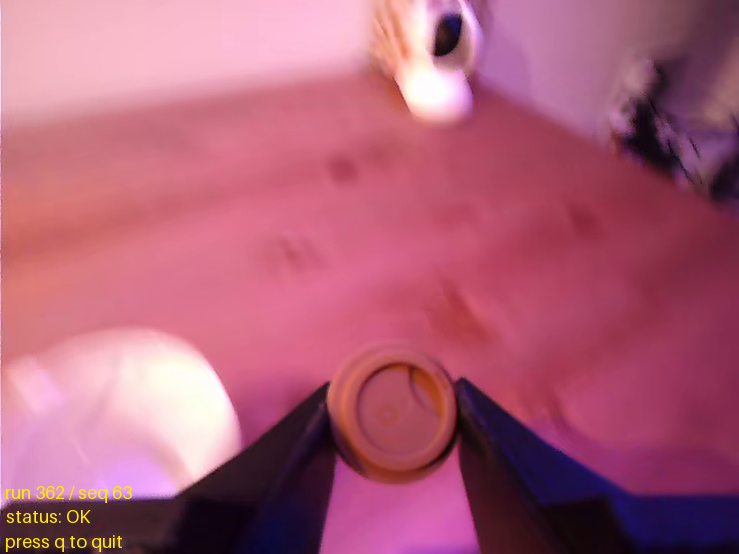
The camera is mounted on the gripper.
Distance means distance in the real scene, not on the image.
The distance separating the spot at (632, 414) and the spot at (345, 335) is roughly 7.3 in.
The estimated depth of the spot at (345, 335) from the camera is 13.6 in.
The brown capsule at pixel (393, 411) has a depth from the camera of 4.3 in.
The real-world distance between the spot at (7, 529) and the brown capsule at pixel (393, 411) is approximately 2.7 in.
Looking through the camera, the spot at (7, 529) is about 2.2 in away.
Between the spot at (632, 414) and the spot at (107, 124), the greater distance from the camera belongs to the spot at (107, 124).
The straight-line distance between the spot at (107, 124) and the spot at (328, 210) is 10.1 in.
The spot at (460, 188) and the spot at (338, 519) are 13.3 in apart.
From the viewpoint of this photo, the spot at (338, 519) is 10.1 in away.
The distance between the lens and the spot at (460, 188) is 19.8 in.
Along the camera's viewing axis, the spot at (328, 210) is 17.8 in out.
